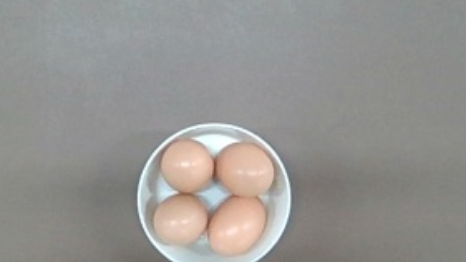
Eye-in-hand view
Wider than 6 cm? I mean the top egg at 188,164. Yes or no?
no
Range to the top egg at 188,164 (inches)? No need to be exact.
~19 in
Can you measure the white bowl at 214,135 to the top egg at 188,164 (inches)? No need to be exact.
~2 in
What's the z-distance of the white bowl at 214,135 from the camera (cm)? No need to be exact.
~52 cm
